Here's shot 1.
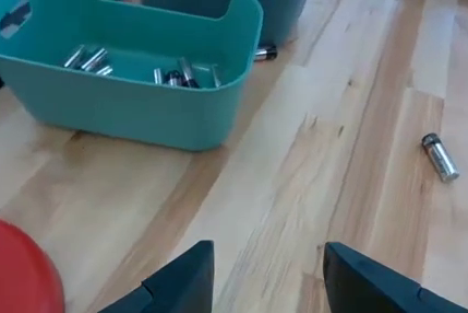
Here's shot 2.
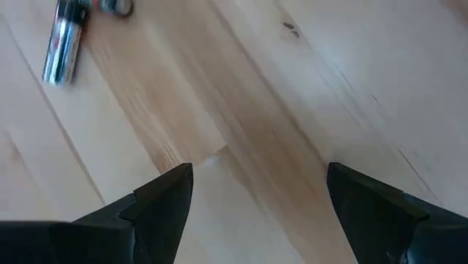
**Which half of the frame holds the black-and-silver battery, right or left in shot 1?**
right

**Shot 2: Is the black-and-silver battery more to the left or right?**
left

